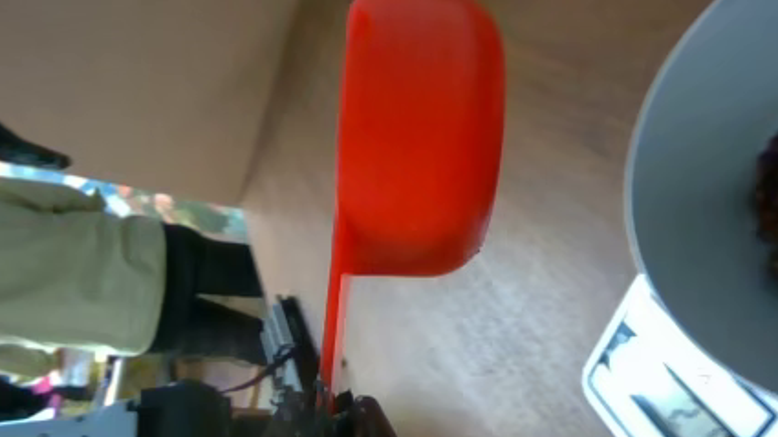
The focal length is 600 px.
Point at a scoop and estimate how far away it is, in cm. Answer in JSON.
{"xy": [421, 114], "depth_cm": 10.1}
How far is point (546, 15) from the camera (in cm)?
37.1
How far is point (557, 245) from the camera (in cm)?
32.9
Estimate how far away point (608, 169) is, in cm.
30.5
